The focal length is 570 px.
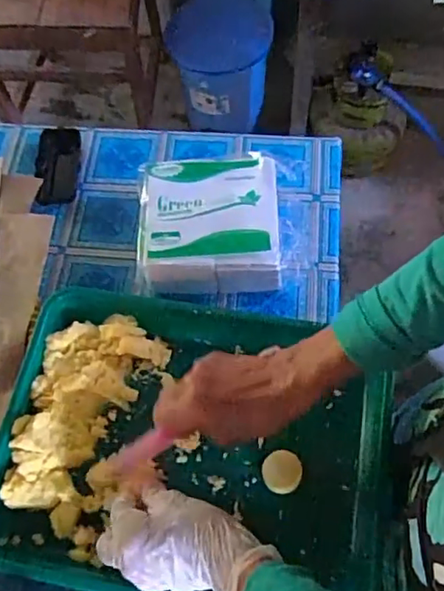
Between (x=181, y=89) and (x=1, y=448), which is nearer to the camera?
(x=1, y=448)

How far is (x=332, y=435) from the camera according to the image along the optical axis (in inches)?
21.47

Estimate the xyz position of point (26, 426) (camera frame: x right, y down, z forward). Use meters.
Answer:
(-0.182, 0.122, 0.531)

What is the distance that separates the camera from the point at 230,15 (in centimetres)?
131.0

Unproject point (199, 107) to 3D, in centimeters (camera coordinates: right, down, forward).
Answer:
(-5.8, -48.8, 148.5)

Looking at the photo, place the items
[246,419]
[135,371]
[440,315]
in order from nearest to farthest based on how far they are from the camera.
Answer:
[440,315]
[246,419]
[135,371]

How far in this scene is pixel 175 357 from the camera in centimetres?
59.8

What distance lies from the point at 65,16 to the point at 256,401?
1227mm

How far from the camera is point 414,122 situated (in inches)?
55.76

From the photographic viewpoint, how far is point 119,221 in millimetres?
683

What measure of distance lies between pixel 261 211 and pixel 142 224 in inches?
4.99

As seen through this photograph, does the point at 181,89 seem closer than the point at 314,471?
No

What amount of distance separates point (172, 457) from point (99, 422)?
8.3 cm

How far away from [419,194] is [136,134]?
973 mm

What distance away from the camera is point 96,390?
576mm

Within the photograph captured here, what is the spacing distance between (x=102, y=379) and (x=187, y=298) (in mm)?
126

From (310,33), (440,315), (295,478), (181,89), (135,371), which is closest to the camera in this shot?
(440,315)

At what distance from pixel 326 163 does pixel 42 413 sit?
0.436 m

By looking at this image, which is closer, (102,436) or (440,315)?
(440,315)

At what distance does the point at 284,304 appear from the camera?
0.621 meters

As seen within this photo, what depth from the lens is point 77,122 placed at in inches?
68.29

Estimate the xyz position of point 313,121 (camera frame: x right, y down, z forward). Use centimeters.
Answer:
(22.6, -43.2, 141.6)

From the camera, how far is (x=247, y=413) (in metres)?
0.456
